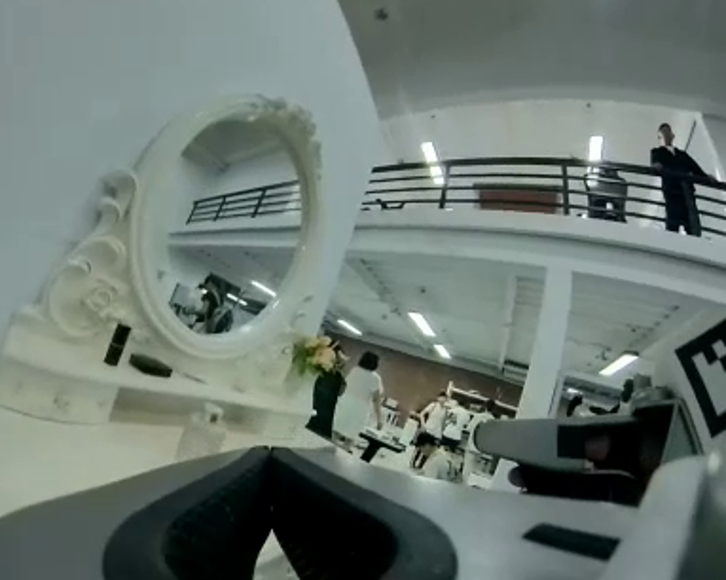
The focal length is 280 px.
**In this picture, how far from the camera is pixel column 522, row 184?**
304.9 centimetres

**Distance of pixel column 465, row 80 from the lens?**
379.0 centimetres

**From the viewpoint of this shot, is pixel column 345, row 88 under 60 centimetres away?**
no

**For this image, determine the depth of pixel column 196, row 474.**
6.8 centimetres

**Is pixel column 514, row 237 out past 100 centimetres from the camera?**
yes

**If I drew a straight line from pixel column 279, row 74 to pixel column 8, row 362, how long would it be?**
87.7 centimetres

